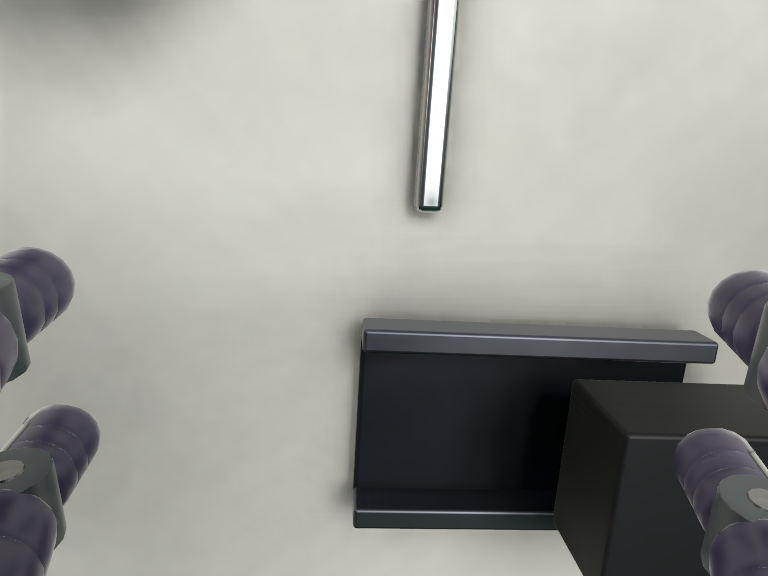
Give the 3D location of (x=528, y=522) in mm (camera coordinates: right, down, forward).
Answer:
(77, 125, 313)

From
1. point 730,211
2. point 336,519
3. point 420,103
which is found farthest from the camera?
point 336,519

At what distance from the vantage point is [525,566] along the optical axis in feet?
1.173

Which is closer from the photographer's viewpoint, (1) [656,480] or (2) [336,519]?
(1) [656,480]

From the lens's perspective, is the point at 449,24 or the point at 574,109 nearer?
the point at 449,24

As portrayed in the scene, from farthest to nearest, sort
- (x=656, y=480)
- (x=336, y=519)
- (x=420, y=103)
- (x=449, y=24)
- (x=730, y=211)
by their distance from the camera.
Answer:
(x=336, y=519)
(x=730, y=211)
(x=420, y=103)
(x=449, y=24)
(x=656, y=480)

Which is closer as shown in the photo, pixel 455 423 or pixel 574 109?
pixel 574 109

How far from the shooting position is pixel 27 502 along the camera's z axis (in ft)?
0.406

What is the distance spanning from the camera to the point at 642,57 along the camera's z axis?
0.290 metres

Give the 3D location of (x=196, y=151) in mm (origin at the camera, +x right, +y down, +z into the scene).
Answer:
(-92, -67, 287)

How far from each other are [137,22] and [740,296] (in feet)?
0.884

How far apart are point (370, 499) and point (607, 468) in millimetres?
129

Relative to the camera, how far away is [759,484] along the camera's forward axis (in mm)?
133

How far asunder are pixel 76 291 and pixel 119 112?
9.3 centimetres

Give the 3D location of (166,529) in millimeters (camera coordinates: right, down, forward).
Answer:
(-124, 138, 335)

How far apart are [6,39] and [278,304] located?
0.573 ft

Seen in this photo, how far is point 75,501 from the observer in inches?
12.88

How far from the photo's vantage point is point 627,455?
8.97 inches

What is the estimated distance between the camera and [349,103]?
0.286 metres

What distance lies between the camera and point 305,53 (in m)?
0.279

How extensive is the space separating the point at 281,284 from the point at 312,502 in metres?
0.130

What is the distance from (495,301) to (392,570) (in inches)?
6.90

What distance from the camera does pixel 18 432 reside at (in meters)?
0.149
